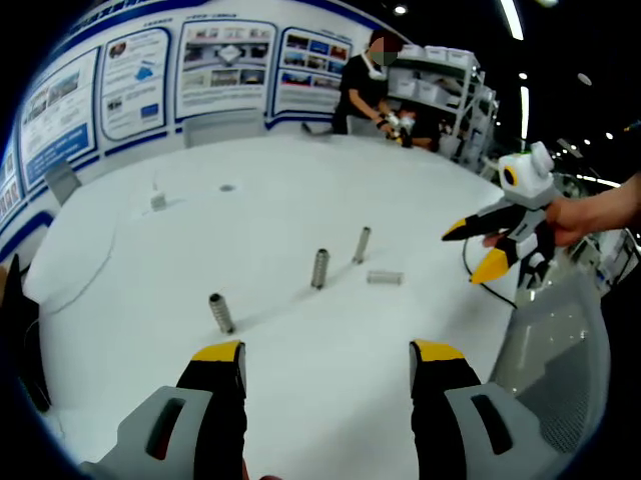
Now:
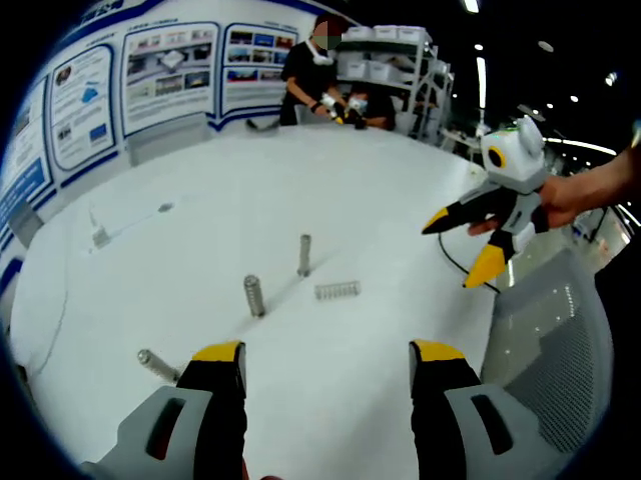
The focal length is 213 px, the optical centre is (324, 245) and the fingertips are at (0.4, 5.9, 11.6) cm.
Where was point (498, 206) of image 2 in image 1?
[510, 222]
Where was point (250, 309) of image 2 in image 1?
[312, 280]
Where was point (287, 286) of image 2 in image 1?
[343, 269]
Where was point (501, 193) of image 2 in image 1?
[513, 209]
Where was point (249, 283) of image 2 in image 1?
[322, 254]
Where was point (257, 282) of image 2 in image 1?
[327, 256]
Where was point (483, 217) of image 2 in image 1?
[497, 231]
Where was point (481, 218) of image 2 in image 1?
[495, 231]
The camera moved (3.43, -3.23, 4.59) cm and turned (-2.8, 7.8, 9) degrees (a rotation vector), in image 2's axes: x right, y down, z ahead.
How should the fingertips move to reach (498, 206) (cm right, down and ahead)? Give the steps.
Same point in image 1: (510, 222)
Lens distortion: too large to triangulate
Depth ≈ 20.1 cm
Right of the camera ≈ 22.1 cm
Down from the camera ≈ -4.9 cm
Offset = (right, down, depth) − fingertips = (22.1, -4.9, 20.1) − (0.4, 5.9, 11.6) = (21.7, -10.8, 8.5) cm
Between the fingers? no
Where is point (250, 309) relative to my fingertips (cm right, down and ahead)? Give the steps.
Same point in image 1: (312, 280)
Lens distortion: too large to triangulate
Depth ≈ 21.0 cm
Right of the camera ≈ -7.8 cm
Down from the camera ≈ 6.9 cm
Offset = (right, down, depth) − fingertips = (-7.8, 6.9, 21.0) − (0.4, 5.9, 11.6) = (-8.2, 1.0, 9.4) cm
Between the fingers? no
